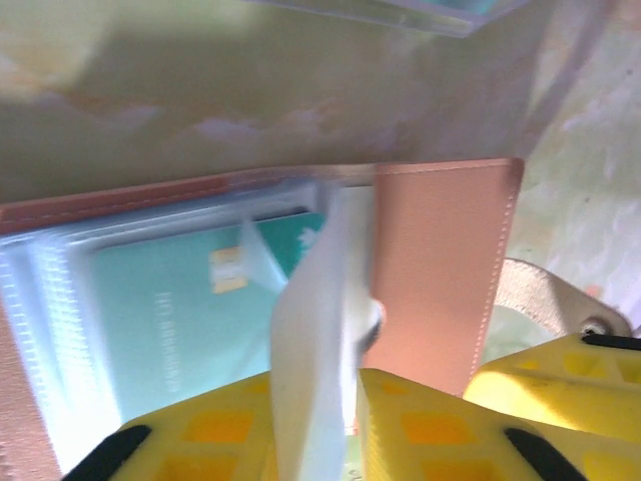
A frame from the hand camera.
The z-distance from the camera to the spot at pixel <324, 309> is 107 mm.
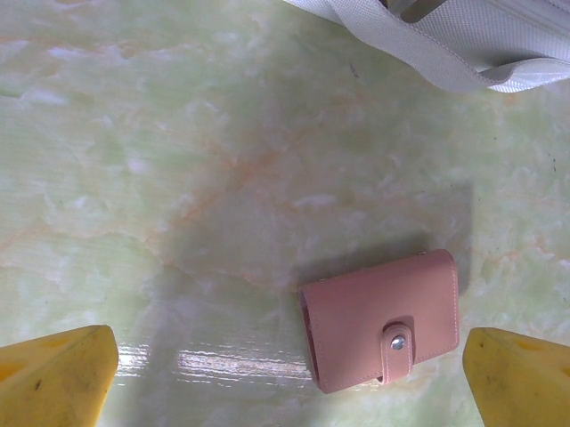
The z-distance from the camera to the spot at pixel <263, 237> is 218 mm.
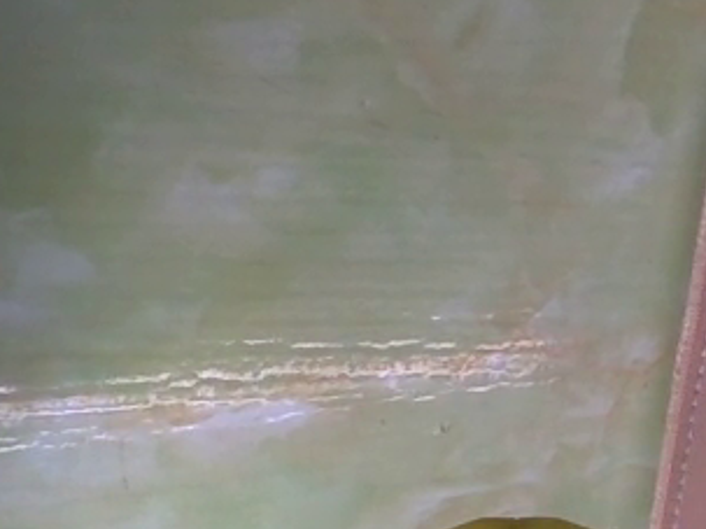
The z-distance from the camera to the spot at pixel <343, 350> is 124 mm.
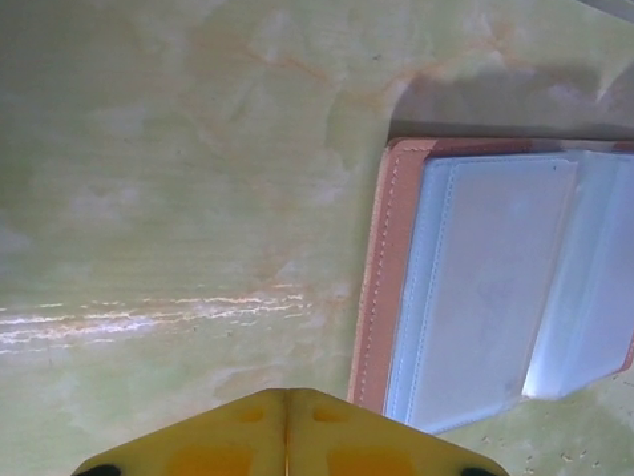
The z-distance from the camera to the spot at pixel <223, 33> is 110 mm.
